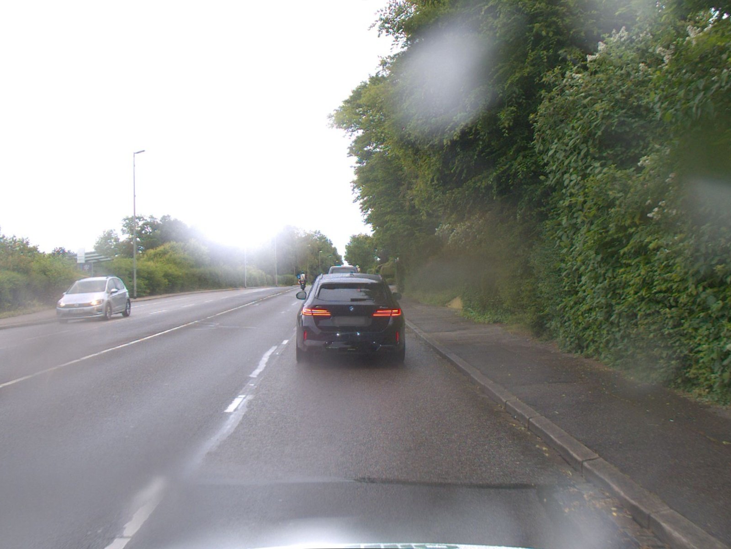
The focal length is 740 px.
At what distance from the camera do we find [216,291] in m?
76.9

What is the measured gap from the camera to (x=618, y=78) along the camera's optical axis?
32.9 ft

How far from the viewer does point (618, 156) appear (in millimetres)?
9959

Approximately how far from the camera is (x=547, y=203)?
12.6 meters

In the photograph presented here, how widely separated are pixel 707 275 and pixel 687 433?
6.23ft

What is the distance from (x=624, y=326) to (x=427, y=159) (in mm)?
5695

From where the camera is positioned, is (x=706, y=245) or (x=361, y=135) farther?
(x=361, y=135)

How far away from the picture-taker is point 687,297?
8.15 metres

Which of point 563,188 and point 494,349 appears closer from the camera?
point 563,188

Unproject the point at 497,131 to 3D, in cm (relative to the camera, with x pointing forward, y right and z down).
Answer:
(1311, 235, -242)

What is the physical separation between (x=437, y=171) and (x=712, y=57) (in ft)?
23.8

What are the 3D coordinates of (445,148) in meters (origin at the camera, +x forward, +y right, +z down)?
(13.37, 1.44, -2.18)

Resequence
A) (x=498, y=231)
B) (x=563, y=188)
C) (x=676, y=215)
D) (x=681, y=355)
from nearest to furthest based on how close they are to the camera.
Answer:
(x=676, y=215) → (x=681, y=355) → (x=563, y=188) → (x=498, y=231)

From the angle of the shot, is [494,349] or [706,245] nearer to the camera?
[706,245]

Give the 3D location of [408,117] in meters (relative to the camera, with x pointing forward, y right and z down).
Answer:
(15.34, 0.89, -3.11)

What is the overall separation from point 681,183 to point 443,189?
287 inches

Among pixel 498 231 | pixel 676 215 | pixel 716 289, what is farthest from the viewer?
pixel 498 231

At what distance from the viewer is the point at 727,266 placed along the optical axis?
290 inches

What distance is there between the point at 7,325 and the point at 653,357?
23164mm

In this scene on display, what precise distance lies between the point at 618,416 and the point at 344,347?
520 centimetres

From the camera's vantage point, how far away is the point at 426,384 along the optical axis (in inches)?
408

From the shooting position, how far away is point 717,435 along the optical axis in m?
6.26

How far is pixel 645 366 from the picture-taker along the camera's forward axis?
9.53 meters
